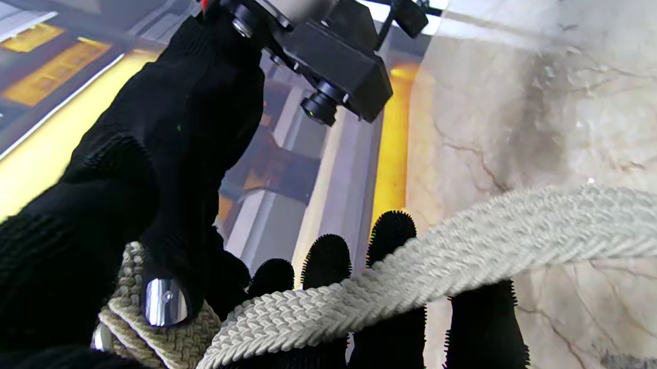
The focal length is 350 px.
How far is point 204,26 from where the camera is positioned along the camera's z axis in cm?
15.4

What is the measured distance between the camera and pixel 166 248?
0.115 metres

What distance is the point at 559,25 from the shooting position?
1.076 feet

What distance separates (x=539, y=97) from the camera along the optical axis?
1.071 ft

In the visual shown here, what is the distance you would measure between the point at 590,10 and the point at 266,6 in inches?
10.78

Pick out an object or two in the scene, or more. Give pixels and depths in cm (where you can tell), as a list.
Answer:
- roll [168, 339]: 12.1 cm
- strap [444, 257]

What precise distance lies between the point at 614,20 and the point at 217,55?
0.891 ft

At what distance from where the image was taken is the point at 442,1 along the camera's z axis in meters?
0.918

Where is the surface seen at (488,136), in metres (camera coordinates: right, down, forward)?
(0.174, -0.052, 0.404)

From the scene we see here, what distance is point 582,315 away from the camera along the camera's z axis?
0.214 m

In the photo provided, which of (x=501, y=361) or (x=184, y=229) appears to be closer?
(x=501, y=361)

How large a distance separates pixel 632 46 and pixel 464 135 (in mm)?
234

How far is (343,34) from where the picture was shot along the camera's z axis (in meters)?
0.145

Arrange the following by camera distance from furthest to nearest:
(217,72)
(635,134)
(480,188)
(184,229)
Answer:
(480,188) > (635,134) > (217,72) > (184,229)

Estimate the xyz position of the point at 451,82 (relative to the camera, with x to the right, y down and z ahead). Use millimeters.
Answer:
(192, -159, 584)

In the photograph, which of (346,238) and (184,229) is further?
(346,238)

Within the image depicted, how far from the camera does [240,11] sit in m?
0.146

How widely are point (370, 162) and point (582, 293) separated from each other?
0.497 meters
